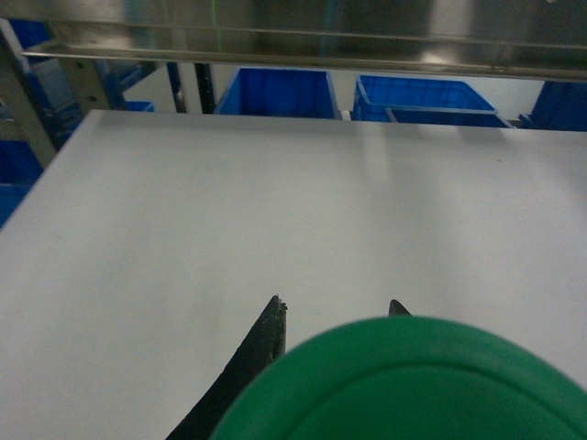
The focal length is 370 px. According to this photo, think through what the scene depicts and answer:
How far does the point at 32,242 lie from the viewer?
31.5 centimetres

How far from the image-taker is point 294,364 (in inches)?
2.40

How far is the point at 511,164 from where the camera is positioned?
1.373ft

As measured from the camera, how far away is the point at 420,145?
17.12 inches

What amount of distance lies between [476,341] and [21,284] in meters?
0.335

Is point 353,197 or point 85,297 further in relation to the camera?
point 353,197

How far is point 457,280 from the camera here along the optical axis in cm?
30.5

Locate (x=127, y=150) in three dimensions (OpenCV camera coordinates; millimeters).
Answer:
(-190, -87, 408)

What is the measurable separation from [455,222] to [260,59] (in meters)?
0.263

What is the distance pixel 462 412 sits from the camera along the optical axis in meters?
0.054

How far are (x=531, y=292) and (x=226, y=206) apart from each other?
0.278 metres

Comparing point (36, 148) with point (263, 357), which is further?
point (36, 148)

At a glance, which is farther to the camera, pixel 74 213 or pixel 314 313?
pixel 74 213

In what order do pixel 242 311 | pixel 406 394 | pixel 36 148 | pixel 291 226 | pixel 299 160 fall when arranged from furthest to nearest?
pixel 36 148
pixel 299 160
pixel 291 226
pixel 242 311
pixel 406 394

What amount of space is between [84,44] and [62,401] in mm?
358

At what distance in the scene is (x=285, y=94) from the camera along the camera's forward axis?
1.410 metres

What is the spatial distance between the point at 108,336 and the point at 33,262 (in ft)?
0.345

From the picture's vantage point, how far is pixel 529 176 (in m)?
0.404

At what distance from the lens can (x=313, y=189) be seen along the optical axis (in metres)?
0.374

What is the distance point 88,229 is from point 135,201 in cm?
4.9

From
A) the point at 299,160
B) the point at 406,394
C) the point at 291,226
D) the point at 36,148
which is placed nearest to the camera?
the point at 406,394

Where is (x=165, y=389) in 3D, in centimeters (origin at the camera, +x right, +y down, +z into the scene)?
(-8.6, 10.5, 23.8)

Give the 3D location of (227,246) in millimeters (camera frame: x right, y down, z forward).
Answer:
(-62, 16, 321)
